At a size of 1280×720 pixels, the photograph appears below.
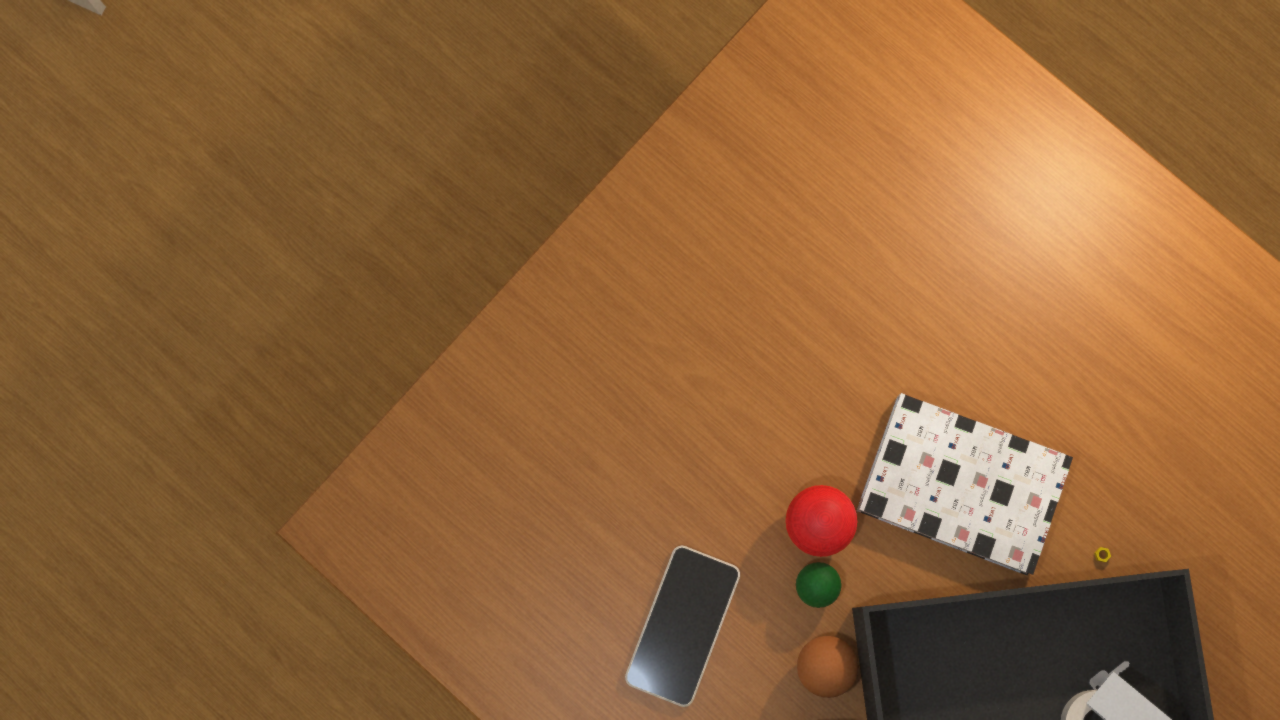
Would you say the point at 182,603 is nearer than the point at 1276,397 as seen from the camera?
No

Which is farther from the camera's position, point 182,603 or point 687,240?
point 182,603

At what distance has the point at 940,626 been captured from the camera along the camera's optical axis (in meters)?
1.57

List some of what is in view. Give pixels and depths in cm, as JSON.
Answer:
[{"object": "ball", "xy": [818, 585], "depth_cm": 153.7}]

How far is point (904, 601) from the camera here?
1577 millimetres

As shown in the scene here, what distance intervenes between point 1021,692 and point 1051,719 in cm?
3.7

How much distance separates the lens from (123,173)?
2325mm

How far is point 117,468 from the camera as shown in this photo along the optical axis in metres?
2.26

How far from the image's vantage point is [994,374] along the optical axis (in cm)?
161.2

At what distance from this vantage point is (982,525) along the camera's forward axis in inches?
61.60

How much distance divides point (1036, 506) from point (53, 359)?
54.72 inches

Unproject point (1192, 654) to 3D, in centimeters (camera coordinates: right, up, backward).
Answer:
(50.4, -26.8, -151.0)

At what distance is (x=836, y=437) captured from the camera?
160.2 cm

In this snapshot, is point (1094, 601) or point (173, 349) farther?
point (173, 349)

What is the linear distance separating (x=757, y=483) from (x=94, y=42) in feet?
4.27

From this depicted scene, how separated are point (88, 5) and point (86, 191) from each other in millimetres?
263

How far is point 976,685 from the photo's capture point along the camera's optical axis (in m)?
1.56

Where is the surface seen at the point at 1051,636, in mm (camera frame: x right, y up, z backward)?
(390, -262, -1569)
